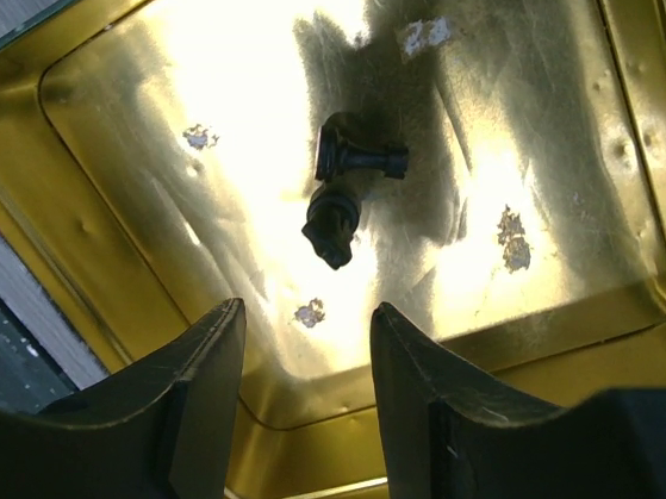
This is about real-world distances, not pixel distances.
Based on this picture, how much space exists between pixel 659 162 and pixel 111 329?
0.18m

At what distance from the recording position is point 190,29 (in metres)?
0.16

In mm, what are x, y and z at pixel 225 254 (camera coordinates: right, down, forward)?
(-40, 2, 190)

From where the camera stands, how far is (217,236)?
0.615 ft

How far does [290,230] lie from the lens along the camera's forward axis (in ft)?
0.60

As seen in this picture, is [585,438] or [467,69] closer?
[585,438]

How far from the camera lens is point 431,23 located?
148 mm

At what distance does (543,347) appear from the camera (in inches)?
7.50

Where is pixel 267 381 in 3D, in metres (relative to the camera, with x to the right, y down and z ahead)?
(-0.028, 0.055, 0.215)

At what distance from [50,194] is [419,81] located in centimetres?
12.2

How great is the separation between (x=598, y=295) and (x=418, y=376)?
0.12 m

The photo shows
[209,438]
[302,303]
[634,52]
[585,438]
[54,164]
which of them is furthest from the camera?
[302,303]

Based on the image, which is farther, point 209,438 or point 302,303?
point 302,303

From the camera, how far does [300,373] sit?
0.21m

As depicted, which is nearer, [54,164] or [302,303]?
[54,164]

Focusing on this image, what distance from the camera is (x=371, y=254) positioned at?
183 mm

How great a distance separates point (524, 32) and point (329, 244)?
8.2 cm

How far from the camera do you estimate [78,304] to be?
0.15m

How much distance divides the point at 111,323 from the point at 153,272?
3.6 cm

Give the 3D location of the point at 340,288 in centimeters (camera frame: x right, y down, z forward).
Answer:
(0.2, 1.5, 19.1)

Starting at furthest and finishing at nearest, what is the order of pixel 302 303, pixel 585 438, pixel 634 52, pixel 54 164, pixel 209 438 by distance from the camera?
pixel 302 303 → pixel 54 164 → pixel 634 52 → pixel 209 438 → pixel 585 438

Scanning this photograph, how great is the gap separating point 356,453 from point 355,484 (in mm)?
15

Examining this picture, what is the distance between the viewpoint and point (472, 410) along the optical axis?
69 millimetres
